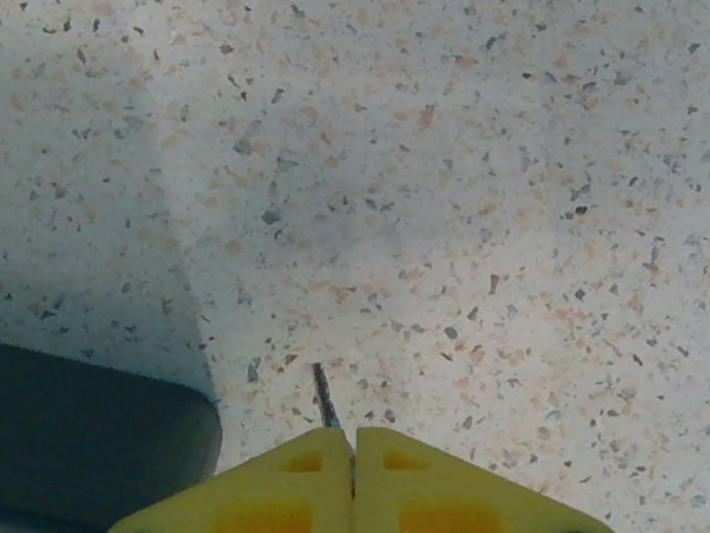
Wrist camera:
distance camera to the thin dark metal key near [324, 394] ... 15.6 centimeters
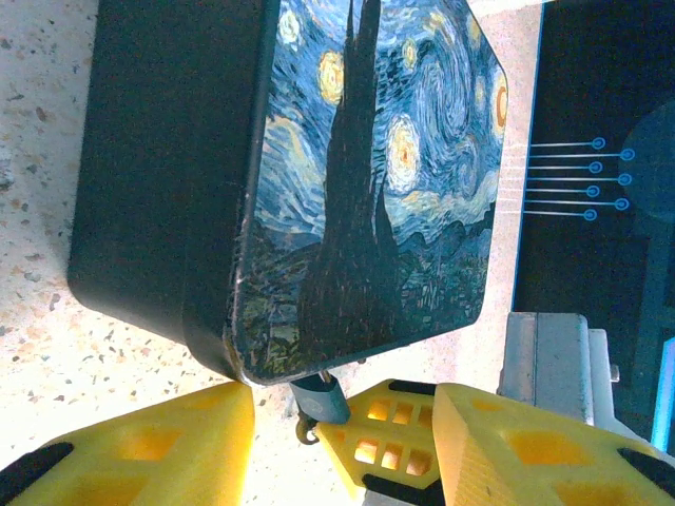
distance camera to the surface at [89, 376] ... 12.7 centimeters
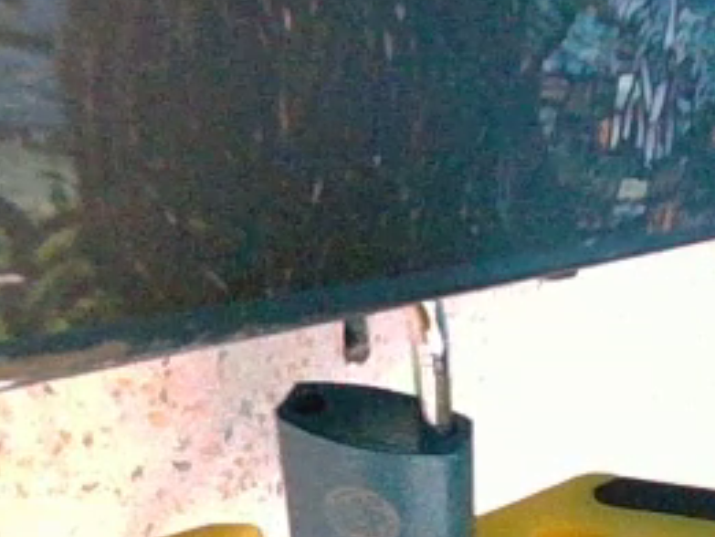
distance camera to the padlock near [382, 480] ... 12.9 centimeters
